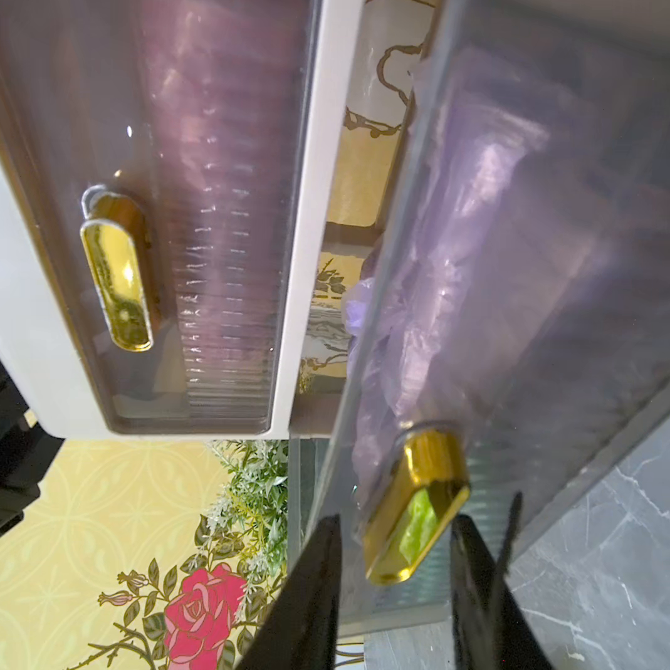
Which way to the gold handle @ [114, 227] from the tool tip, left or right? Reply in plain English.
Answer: Measured against the claw, the gold handle @ [114, 227] lies left.
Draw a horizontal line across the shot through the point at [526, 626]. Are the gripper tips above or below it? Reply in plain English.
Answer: The gripper tips appear above the point at [526, 626] in the shot.
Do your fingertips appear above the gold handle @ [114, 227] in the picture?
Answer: No.
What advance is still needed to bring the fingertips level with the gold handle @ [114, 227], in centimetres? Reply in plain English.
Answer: The axial distance from the jaws to the gold handle @ [114, 227] is 3.9 centimetres.
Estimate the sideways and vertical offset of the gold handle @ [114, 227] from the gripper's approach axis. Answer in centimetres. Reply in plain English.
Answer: The alignment correction needed for the gold handle @ [114, 227] in gripper coordinates is 6.9 centimetres left and 5.5 centimetres up.
